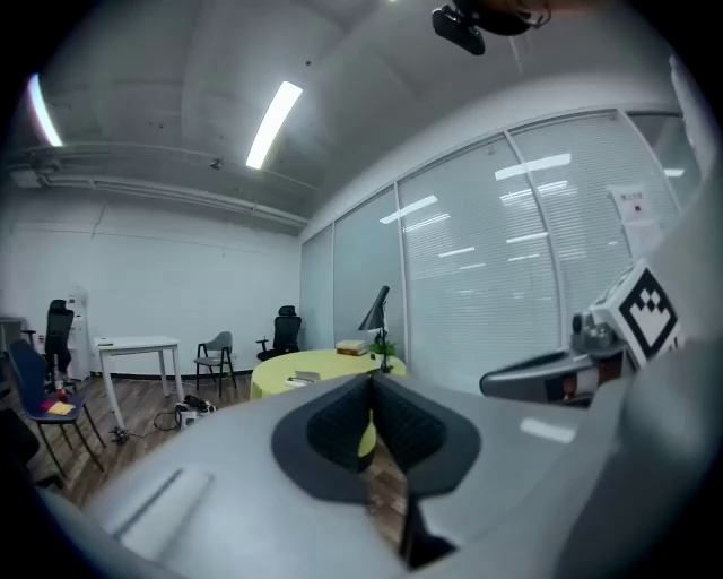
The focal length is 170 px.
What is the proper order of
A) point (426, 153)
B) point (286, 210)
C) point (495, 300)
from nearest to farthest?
point (495, 300) → point (426, 153) → point (286, 210)

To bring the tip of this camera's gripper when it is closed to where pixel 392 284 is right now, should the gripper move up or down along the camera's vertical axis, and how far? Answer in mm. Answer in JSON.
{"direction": "up", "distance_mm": 93}

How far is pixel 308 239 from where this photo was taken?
292.6 cm

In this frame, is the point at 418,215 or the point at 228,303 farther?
the point at 228,303

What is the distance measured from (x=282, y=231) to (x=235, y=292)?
148.4cm

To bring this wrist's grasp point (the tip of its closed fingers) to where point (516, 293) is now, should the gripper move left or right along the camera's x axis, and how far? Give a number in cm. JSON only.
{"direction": "right", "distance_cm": 93.5}

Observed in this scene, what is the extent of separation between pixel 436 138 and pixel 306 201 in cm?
275.4

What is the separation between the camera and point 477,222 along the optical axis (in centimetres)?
104.1

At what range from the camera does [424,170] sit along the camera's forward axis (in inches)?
53.40

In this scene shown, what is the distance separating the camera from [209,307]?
213.8cm

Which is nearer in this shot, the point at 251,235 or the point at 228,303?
the point at 228,303

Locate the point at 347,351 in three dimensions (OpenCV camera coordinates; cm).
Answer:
(-14.2, 52.5, 137.3)

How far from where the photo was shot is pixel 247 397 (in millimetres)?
1688

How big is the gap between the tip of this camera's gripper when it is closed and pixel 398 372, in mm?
955

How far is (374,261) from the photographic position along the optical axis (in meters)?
1.736

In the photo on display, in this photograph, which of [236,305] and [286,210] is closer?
[236,305]

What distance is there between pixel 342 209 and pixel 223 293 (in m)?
2.321

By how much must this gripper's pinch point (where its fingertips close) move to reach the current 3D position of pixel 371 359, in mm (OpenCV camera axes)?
(44, 489, 1142)

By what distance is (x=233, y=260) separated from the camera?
2.472 m

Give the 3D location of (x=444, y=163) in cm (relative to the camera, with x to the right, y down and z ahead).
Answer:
(70.4, -110.1, 121.4)

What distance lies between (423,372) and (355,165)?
2673 millimetres

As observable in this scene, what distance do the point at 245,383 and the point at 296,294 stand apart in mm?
1760

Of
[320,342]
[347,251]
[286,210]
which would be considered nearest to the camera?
[347,251]

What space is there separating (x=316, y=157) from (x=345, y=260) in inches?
78.64

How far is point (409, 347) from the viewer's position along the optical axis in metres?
1.363

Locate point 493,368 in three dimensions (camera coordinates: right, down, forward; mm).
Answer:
(842, 520, 897)

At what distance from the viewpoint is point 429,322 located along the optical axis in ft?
4.166
